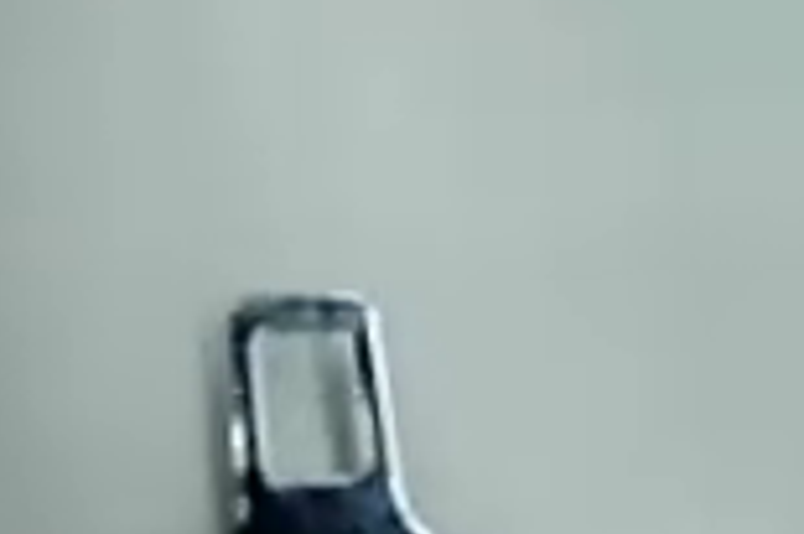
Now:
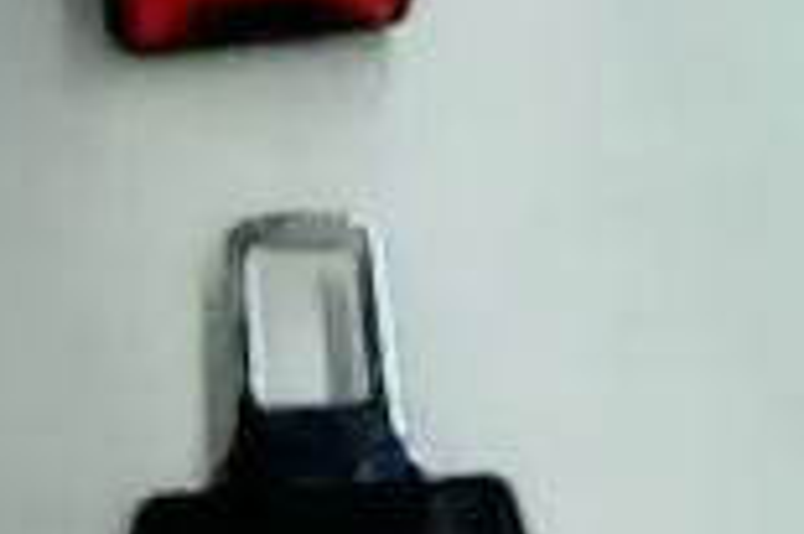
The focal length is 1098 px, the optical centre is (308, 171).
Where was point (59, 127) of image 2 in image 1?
out of view
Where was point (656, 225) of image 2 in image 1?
out of view
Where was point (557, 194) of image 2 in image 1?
out of view
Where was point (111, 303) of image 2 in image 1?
out of view
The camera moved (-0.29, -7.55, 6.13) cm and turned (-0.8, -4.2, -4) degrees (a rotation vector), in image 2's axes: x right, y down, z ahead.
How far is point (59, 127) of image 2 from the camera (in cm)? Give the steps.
Same point in image 1: out of view, so can't triangulate
Depth ~ 17.2 cm
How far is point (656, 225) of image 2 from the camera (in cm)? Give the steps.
Same point in image 1: out of view, so can't triangulate
Depth ~ 16.7 cm
